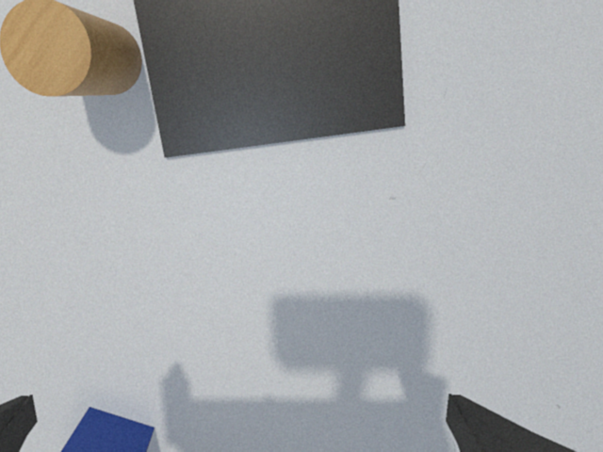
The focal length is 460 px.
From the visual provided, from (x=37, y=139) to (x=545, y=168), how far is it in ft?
0.77

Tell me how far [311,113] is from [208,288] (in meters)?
0.10

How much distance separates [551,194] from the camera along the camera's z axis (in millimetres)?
220

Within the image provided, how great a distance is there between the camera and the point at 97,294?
9.03 inches

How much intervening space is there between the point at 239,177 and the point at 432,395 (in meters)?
0.15

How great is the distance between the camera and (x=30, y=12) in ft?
0.47

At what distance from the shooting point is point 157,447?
0.26 metres

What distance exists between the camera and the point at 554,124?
21.1 centimetres

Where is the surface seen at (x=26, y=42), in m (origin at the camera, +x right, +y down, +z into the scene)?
(-0.090, -0.060, 0.145)

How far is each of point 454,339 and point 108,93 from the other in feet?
0.66

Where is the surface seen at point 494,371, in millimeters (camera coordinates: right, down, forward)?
(99, 75, 246)

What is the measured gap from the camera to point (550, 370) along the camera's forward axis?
24.7 cm

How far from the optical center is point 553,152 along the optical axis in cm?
21.5

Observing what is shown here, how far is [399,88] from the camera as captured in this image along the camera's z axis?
202 mm
